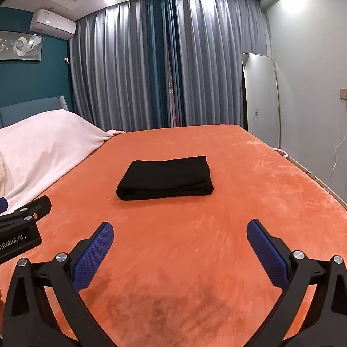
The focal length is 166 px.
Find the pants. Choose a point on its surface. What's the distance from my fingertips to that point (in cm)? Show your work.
Where the fingertips would meet: pixel (179, 220), depth ≈ 12.9 cm
Pants: pixel (167, 178), depth ≈ 53.3 cm
Ahead = object depth - fingertip depth = 53.3 - 12.9 = 40.4 cm
Right of the fingertips ≈ -3.7 cm
Down from the fingertips ≈ -2.3 cm
Distance = √(ahead² + right² + down²) = √(40.4² + (-3.7)² + (-2.3)²) = 40.6 cm
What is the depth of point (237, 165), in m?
0.663
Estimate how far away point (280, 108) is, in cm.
166.2
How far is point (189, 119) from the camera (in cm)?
199.7
